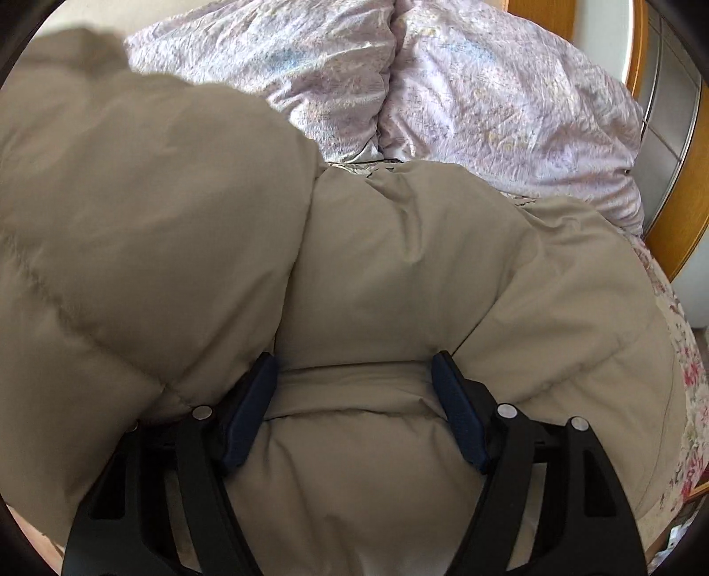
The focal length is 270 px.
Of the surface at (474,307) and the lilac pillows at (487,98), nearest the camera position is the surface at (474,307).
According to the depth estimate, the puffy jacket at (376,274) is 10.0 cm from the camera.
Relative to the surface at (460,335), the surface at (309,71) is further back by 15.3 cm.
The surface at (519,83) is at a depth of 24.3 cm.
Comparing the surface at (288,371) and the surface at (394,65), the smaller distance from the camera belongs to the surface at (288,371).
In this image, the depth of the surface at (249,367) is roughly 9.1 cm.
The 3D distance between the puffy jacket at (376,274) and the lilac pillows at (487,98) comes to 35.6 cm.
